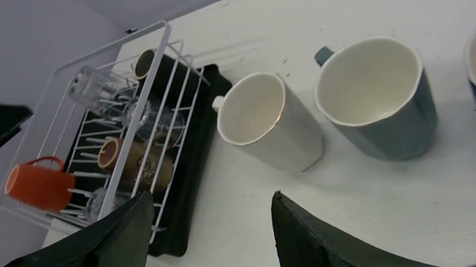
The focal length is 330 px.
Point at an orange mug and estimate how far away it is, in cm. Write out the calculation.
Pixel: (39, 187)
Edges: (12, 170), (69, 190)
Size in pixels = √((69 - 12)² + (190 - 170)²) = 60 px
Real size ≈ 10.5 cm
Depth = focal length × real size / size in pixels = 330 × 10.5 / 60 = 57.8 cm
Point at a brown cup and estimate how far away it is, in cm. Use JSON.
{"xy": [110, 150], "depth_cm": 41.5}
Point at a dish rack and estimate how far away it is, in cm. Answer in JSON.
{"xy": [64, 129], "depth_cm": 81.9}
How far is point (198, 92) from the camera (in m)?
0.496
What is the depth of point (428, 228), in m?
0.284
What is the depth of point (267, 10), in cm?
54.4
